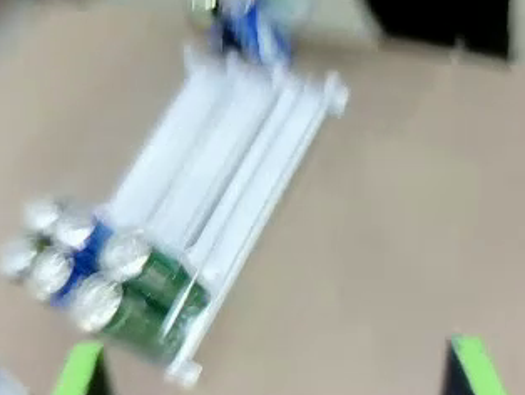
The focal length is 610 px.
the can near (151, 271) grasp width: 4.6 centimetres
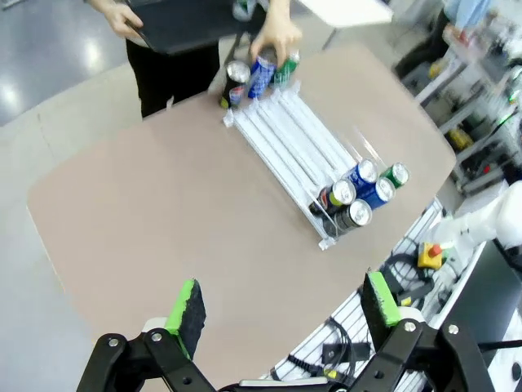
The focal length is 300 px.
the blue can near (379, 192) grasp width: 4.6 centimetres
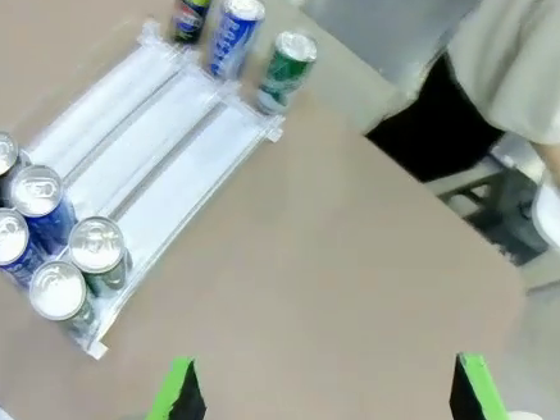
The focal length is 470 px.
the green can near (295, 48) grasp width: 4.5 centimetres
